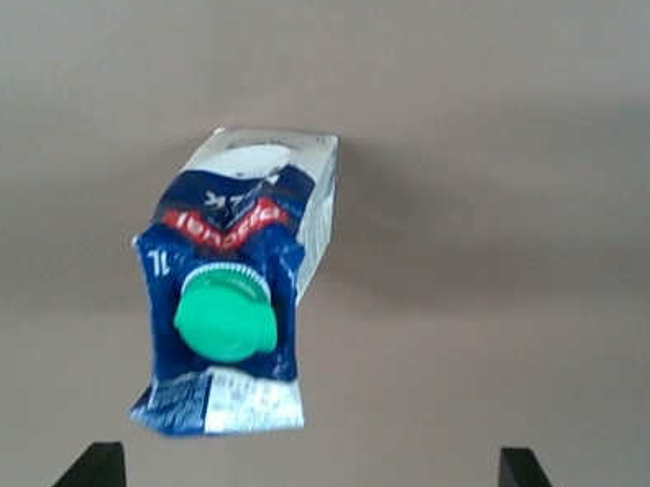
> How far off is the carton at pixel <237, 302> from whoever took this picture? A rough figure will do. Don't use digits.
Twenty-one centimetres
> How far off is pixel <25, 38> from whoever took this picture? A rough figure will do. Don't use digits.
Thirty-eight centimetres
> How far off is pixel <260, 151> from whoever took this picture? A rough figure will do. Don't use digits.
Thirty centimetres
> How far off is pixel <128, 259> from whoever took this picture? A rough figure will do. Don't use digits.
Forty-two centimetres
> How far off is pixel <425, 48> from whoever took this picture? A rough figure will do. Don't use digits.
Thirty-six centimetres
